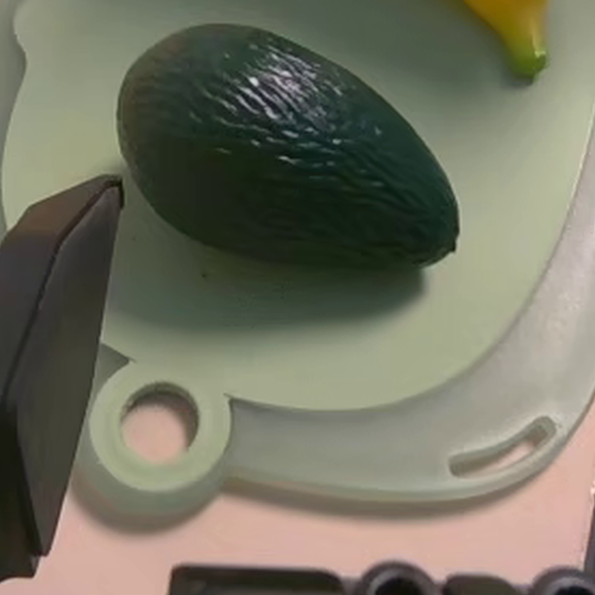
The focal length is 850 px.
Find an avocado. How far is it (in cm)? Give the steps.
Location: (260, 149)
Endpoints: (119, 104), (453, 200)
Size in pixels = sqrt((453 - 119)**2 + (200 - 104)**2) = 348 px
True size ~ 8.8 cm
Depth = focal length * true size / size in pixels = 850 * 8.8 / 348 = 21.5 cm
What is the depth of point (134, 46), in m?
0.275
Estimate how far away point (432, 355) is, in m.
0.221
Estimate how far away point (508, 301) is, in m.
0.230
